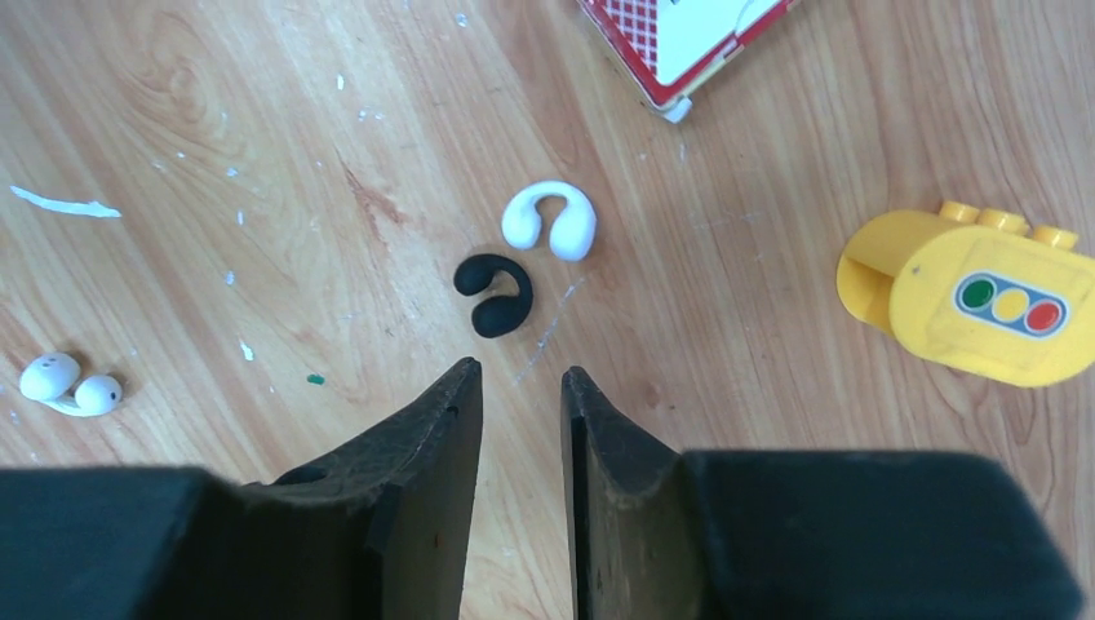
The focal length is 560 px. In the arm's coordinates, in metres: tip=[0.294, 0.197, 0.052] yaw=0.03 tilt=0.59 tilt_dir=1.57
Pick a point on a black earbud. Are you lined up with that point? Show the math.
Black earbud: pixel (500, 315)
Where the gripper would land: (523, 329)
Gap right in the image ≈ -0.007 m
Gap up in the image ≈ 0.007 m
Image right, in the arm's axes = (cos(yaw), sin(yaw)) = (cos(0.03), sin(0.03)) = (1.000, 0.030)
Image up, in the arm's axes = (-sin(yaw), cos(yaw)) = (-0.030, 1.000)
Move = gap right × image right + gap up × image up = -0.007 × (1.000, 0.030) + 0.007 × (-0.030, 1.000) = (-0.007, 0.007) m
Target = tip + move = (0.294, 0.197) + (-0.007, 0.007) = (0.287, 0.204) m
Distance to move = √((-0.007)² + 0.007²) = 0.010 m
Lined up (within 0.02 m)? 0.010 < 0.02, so yes
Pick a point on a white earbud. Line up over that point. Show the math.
White earbud: pixel (576, 222)
Where the gripper would land: (523, 329)
Gap right in the image ≈ 0.017 m
Gap up in the image ≈ 0.037 m
Image right, in the arm's axes = (cos(yaw), sin(yaw)) = (cos(0.03), sin(0.03)) = (1.000, 0.030)
Image up, in the arm's axes = (-sin(yaw), cos(yaw)) = (-0.030, 1.000)
Move = gap right × image right + gap up × image up = 0.017 × (1.000, 0.030) + 0.037 × (-0.030, 1.000) = (0.016, 0.038) m
Target = tip + move = (0.294, 0.197) + (0.016, 0.038) = (0.310, 0.235) m
Distance to move = √(0.016² + 0.038²) = 0.041 m
Lined up before the move (within 0.02 m)? 0.041 ≥ 0.02, so no
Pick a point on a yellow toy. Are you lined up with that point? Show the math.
Yellow toy: pixel (971, 289)
Where the gripper would land: (523, 329)
Gap right in the image ≈ 0.121 m
Gap up in the image ≈ 0.021 m
Image right, in the arm's axes = (cos(yaw), sin(yaw)) = (cos(0.03), sin(0.03)) = (1.000, 0.030)
Image up, in the arm's axes = (-sin(yaw), cos(yaw)) = (-0.030, 1.000)
Move = gap right × image right + gap up × image up = 0.121 × (1.000, 0.030) + 0.021 × (-0.030, 1.000) = (0.120, 0.025) m
Target = tip + move = (0.294, 0.197) + (0.120, 0.025) = (0.414, 0.222) m
Distance to move = √(0.120² + 0.025²) = 0.123 m
Lined up (within 0.02 m)? 0.123 ≥ 0.02, so no
